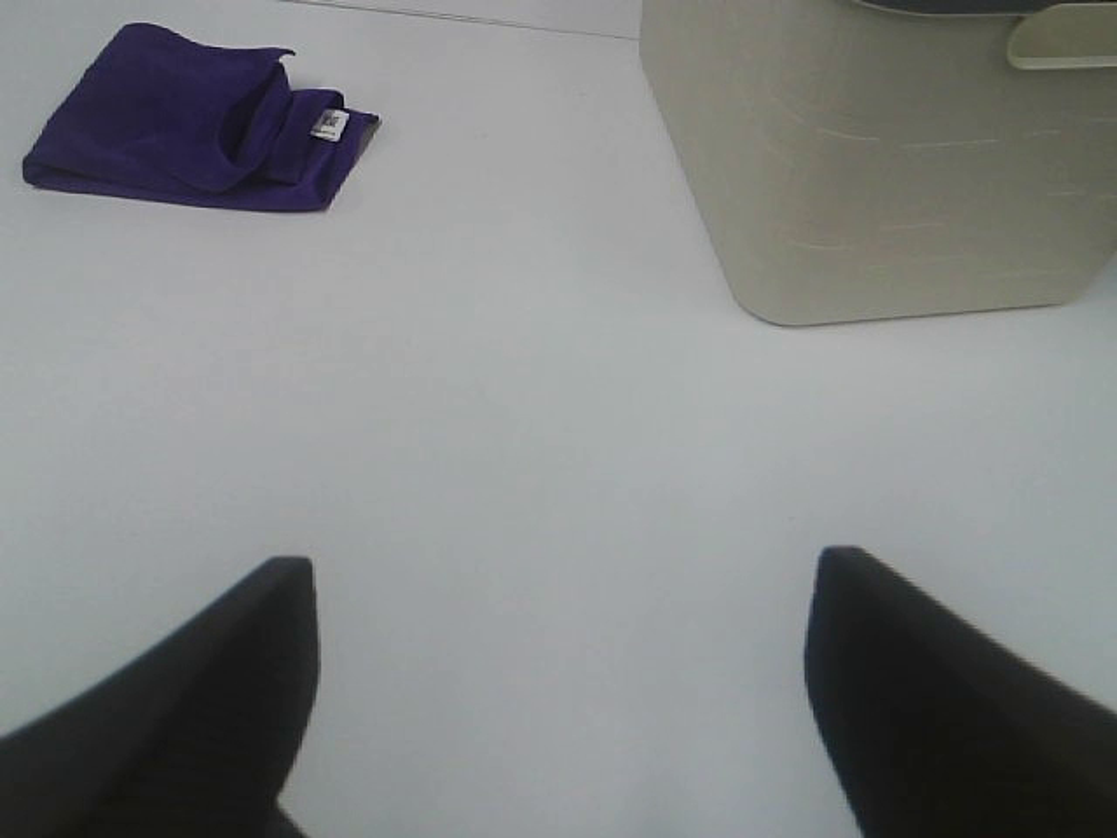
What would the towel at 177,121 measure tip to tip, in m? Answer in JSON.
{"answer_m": 0.182}
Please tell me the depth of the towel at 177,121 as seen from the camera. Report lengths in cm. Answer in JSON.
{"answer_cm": 55.1}
